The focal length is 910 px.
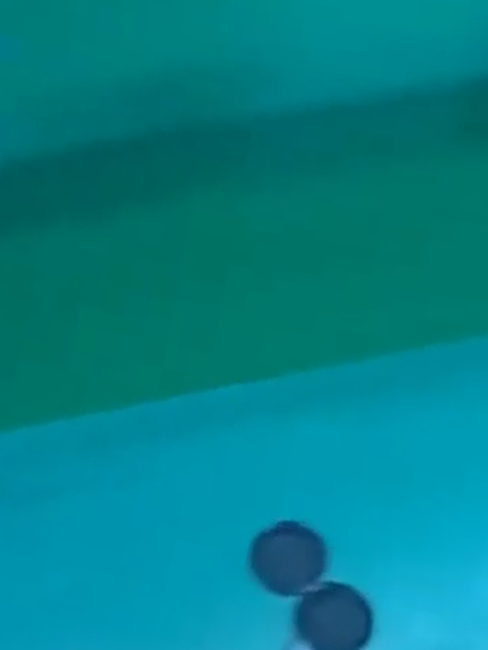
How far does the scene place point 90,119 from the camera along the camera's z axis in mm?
1456

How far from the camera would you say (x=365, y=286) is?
3.284 feet

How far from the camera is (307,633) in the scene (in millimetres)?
600

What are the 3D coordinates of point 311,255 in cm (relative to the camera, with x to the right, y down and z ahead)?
(7.2, -7.6, 101.0)

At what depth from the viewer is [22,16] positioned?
1.337 meters

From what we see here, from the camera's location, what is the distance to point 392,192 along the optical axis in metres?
1.009

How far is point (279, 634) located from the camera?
60.4cm

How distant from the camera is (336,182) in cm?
101.4

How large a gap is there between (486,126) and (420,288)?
0.182 metres

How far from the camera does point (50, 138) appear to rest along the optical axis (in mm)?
1434

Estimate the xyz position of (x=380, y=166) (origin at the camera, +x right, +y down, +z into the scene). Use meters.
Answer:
(0.146, -0.172, 1.009)

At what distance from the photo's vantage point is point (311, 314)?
993mm

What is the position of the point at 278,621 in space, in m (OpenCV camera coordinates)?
(0.023, 0.200, 0.610)
